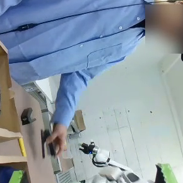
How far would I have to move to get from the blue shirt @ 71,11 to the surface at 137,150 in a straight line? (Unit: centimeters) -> 305 centimeters
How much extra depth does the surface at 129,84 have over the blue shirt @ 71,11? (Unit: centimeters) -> 301 centimeters
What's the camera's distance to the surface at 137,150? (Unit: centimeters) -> 339 centimeters
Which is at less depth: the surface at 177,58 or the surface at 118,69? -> the surface at 177,58
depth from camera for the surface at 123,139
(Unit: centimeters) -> 345 centimeters
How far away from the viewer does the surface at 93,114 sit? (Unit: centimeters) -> 360 centimeters
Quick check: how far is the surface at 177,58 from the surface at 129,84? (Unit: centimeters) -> 91 centimeters
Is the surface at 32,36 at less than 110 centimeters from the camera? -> yep
